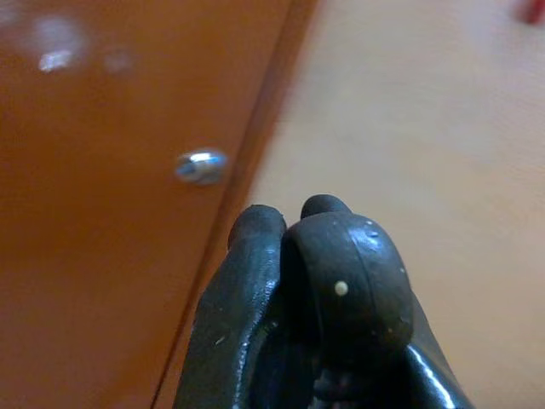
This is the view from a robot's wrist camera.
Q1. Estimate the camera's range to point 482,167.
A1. 17.3 inches

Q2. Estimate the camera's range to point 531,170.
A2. 16.8 inches

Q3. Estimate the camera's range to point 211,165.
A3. 18.4 inches

